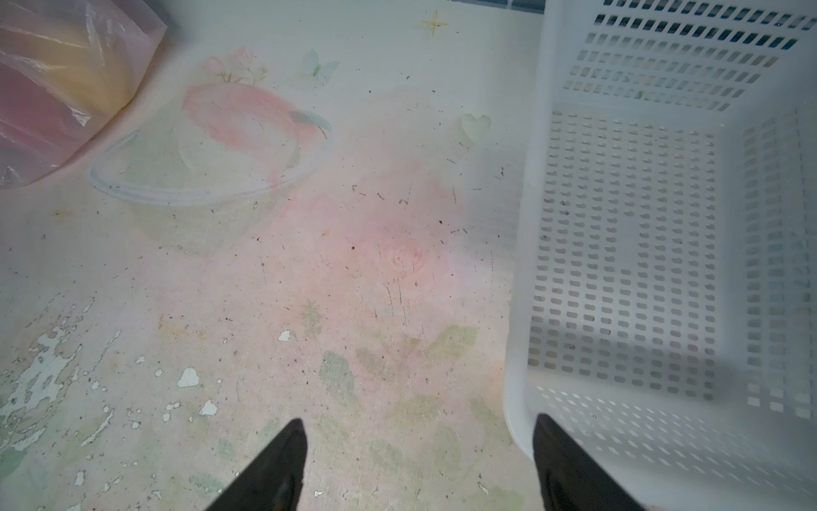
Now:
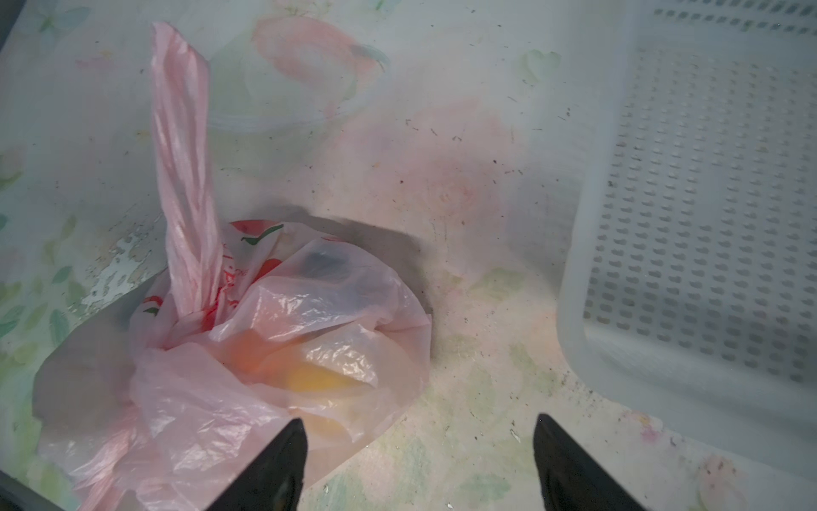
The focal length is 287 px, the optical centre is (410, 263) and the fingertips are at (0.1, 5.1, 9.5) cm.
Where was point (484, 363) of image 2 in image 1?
[447, 421]
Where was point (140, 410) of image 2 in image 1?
out of view
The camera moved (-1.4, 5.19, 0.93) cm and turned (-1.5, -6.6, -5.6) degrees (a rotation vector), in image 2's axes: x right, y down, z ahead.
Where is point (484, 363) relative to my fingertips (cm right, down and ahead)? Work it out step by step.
Same point in image 1: (447, 421)
Lens distortion: small, but non-square pixels can throw off triangulation
Depth ~ 25.9 cm
Right of the camera ~ 6.6 cm
Down from the camera ~ 8.4 cm
From the fingertips = (right, down, depth) - fingertips = (6.6, 8.4, 25.9) - (0.1, 5.1, 9.5) = (6.5, 3.3, 16.4) cm
Between the fingers? no
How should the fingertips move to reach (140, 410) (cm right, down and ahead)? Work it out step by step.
Same point in image 1: out of view, so can't triangulate
Depth ~ 16.6 cm
Right of the camera ~ -15.7 cm
Down from the camera ~ 7.9 cm
From the fingertips = (right, down, depth) - fingertips = (-15.7, 7.9, 16.6) - (0.1, 5.1, 9.5) = (-15.8, 2.8, 7.1) cm
Between the fingers? no
